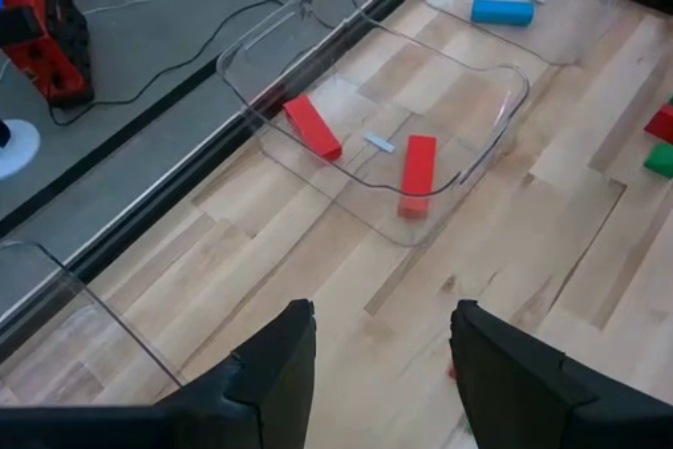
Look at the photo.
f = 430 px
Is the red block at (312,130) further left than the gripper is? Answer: yep
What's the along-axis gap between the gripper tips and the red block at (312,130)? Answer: 38.1 cm
